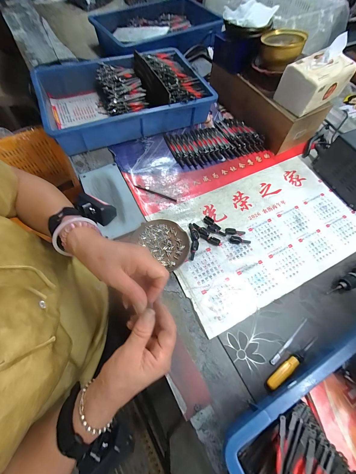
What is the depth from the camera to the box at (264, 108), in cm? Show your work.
Edge pixels: (210, 76), (326, 117)
Real span parallel to the image plane ≈ 34.3 cm
Span in pixels = √((326 - 210)² + (117 - 76)²) = 123 px
Focal length ≈ 210 px
Distance = focal length × real span / span in pixels = 210 × 34.3 / 123 = 58.6 cm
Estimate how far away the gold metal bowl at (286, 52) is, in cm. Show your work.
Edge pixels: (260, 39), (307, 39)
Real span parallel to the image plane ≈ 11.1 cm
Span in pixels = 307 - 260 = 47 px
Distance = focal length × real span / span in pixels = 210 × 11.1 / 47 = 49.6 cm
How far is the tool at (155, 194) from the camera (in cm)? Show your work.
Edge pixels: (134, 185), (177, 201)
Real span parallel to the image plane ≈ 10.6 cm
Span in pixels = √((177 - 134)² + (201 - 185)²) = 46 px
Distance = focal length × real span / span in pixels = 210 × 10.6 / 46 = 48.4 cm
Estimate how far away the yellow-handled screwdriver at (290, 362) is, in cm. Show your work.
Edge pixels: (267, 387), (315, 339)
Real span parallel to the image plane ≈ 11.0 cm
Span in pixels = √((315 - 267)² + (387 - 339)²) = 68 px
Distance = focal length × real span / span in pixels = 210 × 11.0 / 68 = 34.0 cm
